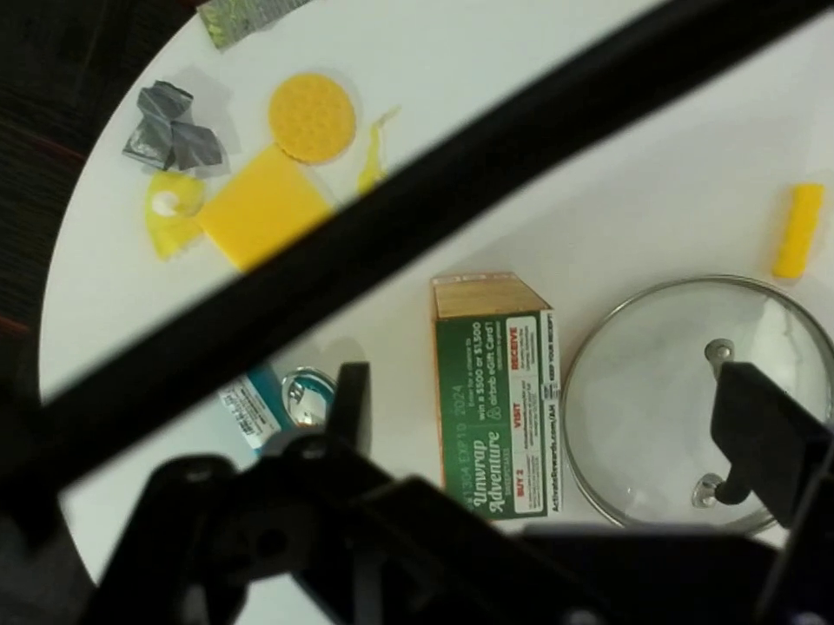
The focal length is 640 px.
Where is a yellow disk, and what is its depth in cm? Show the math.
Pixel: (311, 117)
Edges: (294, 75), (328, 161)
Size in pixels = sqrt((328 - 294)**2 + (161 - 75)**2) = 92 px
Physical size ~ 4.9 cm
Distance from the camera = focal length * physical size / size in pixels = 640 * 4.9 / 92 = 34.1 cm
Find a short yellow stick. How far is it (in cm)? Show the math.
Pixel: (798, 231)
Edges: (787, 277), (811, 183)
Size in pixels = sqrt((811 - 787)**2 + (277 - 183)**2) = 97 px
Physical size ~ 5.3 cm
Distance from the camera = focal length * physical size / size in pixels = 640 * 5.3 / 97 = 35.0 cm
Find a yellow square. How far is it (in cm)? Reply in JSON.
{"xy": [269, 204], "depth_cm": 36.4}
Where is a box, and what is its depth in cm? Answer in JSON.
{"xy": [495, 409], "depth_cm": 26.3}
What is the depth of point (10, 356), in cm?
114.2
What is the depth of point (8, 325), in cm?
112.9
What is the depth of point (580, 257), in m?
0.371
